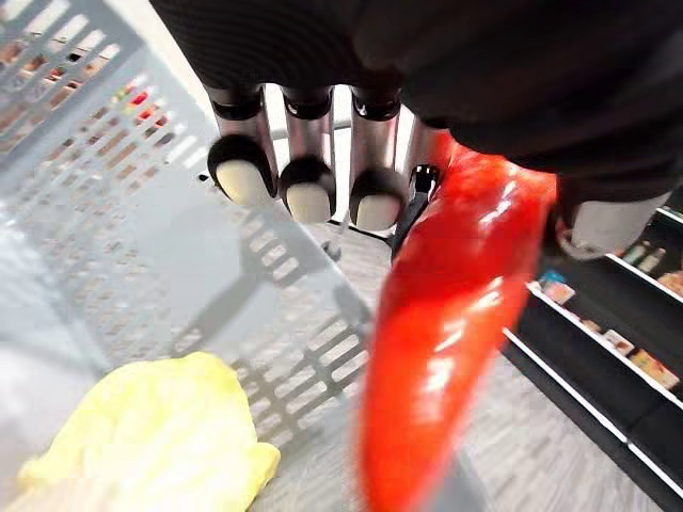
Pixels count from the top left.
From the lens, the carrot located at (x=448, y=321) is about 3 inches away.
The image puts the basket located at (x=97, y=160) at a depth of 10 inches.
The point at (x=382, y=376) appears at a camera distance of 3 inches.
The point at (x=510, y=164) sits 4 inches from the camera.
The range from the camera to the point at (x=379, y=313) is 4 inches.
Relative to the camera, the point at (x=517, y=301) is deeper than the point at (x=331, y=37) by 1 inch.
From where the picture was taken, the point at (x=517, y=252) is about 3 inches away.
